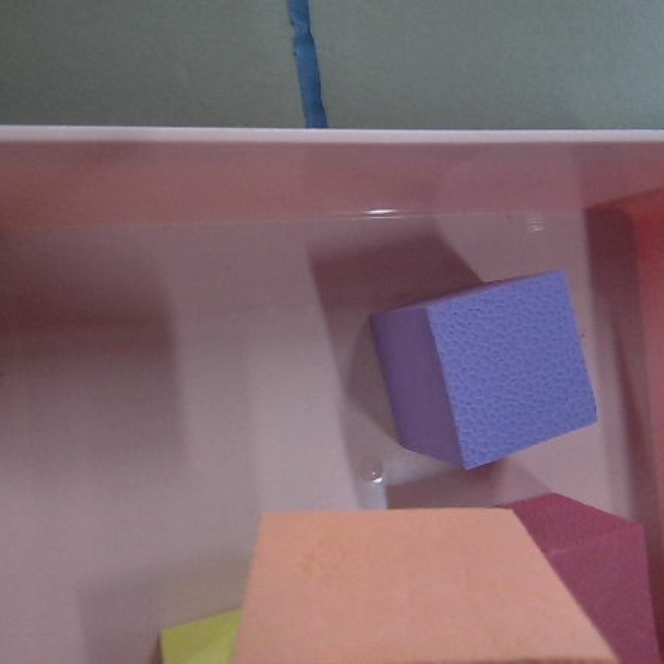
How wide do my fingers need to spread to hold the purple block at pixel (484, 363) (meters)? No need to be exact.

Approximately 0.08 meters

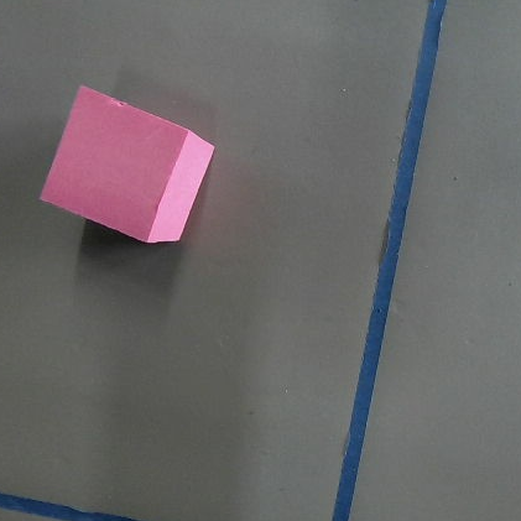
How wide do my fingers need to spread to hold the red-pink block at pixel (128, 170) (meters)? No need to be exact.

Approximately 0.08 meters

